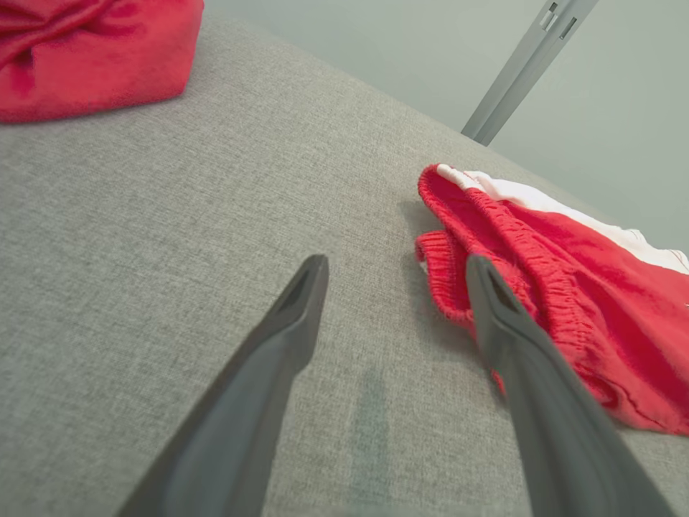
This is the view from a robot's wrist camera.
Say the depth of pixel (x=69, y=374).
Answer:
11.2cm or so.
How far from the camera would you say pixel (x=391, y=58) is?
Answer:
Around 59.8cm.
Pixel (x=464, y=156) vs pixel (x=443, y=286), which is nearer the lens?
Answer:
Pretty sure it's pixel (x=443, y=286).
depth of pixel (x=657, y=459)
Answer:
That's 16.0cm.
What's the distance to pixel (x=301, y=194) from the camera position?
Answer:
Somewhere near 18.8cm.
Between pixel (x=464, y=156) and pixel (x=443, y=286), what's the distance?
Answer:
Around 18.5cm.
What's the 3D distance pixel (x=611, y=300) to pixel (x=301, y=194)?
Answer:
I get 18.2cm.
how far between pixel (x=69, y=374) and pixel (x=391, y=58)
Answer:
Close to 64.2cm.
